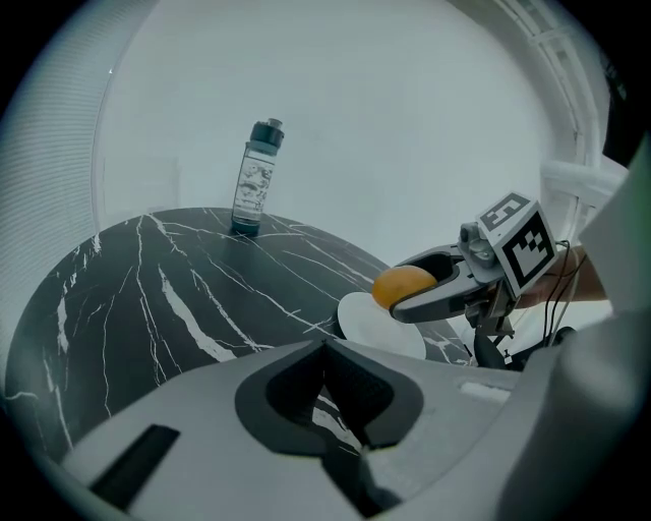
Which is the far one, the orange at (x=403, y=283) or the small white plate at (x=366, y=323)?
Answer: The small white plate.
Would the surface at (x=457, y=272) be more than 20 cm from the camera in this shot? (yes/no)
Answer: No.
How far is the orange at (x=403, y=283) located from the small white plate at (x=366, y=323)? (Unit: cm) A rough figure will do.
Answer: Roughly 9 cm.
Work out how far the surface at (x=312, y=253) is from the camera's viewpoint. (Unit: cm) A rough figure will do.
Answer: Roughly 38 cm.
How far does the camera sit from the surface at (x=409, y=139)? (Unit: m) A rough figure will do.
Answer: Roughly 0.53 m.
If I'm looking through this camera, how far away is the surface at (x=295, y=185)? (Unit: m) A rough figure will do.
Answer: Roughly 0.60 m.
